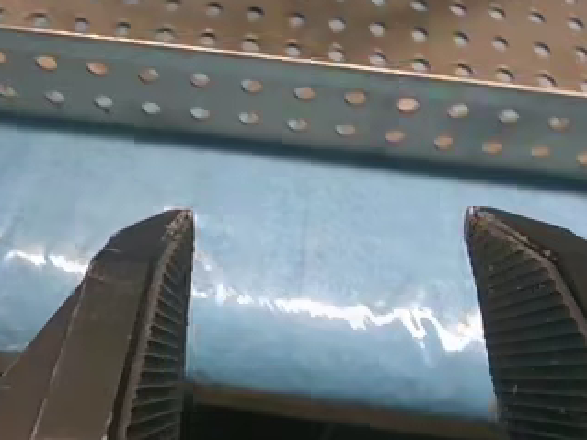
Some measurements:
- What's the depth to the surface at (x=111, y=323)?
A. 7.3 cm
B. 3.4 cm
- A. 7.3 cm
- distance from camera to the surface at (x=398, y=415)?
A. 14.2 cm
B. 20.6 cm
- B. 20.6 cm
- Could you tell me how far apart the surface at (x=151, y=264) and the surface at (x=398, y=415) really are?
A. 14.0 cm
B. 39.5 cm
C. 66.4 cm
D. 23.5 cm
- A. 14.0 cm
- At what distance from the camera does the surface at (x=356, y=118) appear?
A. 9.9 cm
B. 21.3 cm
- B. 21.3 cm
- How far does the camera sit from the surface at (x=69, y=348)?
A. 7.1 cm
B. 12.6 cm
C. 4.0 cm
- A. 7.1 cm
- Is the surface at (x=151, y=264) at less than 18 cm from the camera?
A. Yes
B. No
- A. Yes
